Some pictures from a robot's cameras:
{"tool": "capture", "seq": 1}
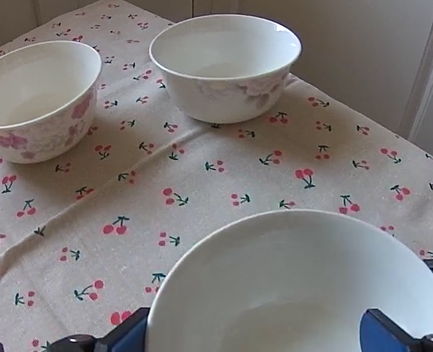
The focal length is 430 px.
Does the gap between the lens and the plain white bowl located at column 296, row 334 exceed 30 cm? no
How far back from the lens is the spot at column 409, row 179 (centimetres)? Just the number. 28
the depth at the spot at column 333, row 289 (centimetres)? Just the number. 16
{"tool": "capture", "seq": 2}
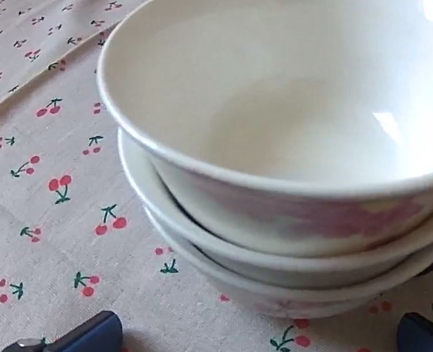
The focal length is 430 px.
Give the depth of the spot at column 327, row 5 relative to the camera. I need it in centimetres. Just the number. 14
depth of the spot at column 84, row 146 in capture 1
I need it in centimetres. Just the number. 31
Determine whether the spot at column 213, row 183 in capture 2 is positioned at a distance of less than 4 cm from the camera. no
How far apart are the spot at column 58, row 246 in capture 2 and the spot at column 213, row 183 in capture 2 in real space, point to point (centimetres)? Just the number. 12
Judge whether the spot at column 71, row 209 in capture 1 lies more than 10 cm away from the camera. yes
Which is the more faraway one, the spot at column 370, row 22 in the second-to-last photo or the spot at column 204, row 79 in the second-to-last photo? spot at column 370, row 22 in the second-to-last photo
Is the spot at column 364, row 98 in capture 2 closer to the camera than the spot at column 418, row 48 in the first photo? yes
